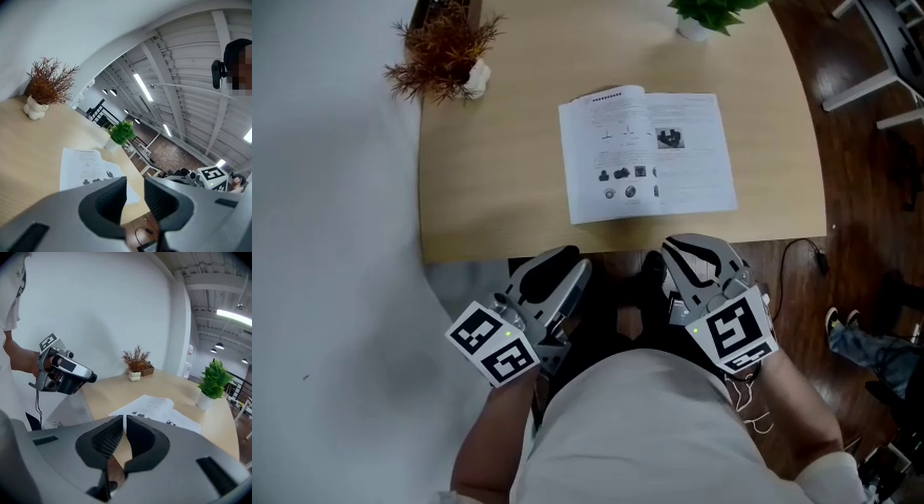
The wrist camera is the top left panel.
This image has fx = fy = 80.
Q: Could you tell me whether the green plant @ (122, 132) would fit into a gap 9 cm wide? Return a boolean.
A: False
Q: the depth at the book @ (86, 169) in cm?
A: Around 26.1 cm
